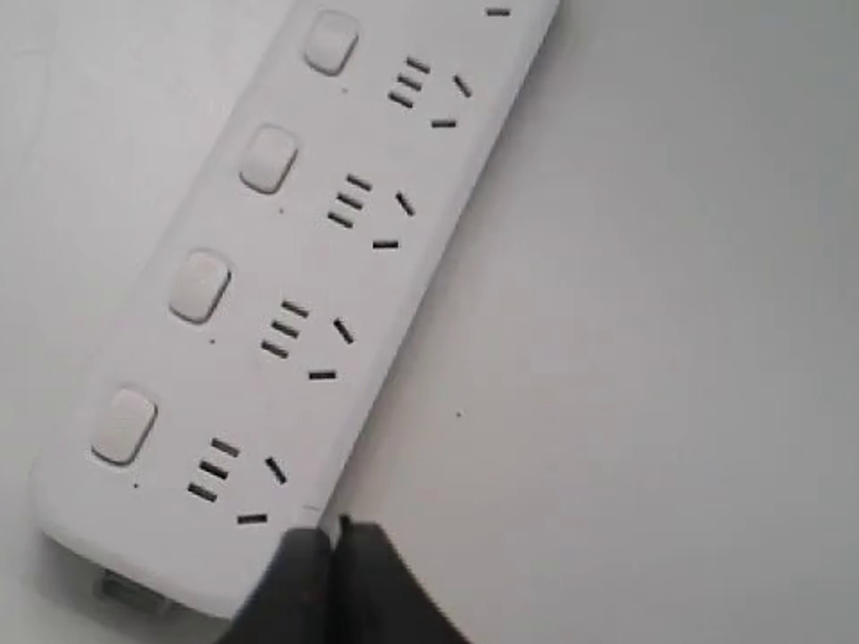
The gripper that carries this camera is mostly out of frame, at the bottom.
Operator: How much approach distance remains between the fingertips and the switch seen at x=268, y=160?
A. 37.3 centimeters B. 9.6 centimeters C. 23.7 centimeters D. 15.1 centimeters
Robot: D
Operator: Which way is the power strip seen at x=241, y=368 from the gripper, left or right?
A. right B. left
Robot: B
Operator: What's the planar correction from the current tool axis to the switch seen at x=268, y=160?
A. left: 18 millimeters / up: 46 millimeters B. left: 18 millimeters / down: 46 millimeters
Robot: A
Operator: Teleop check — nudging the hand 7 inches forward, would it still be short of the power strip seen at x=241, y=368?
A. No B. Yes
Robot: A
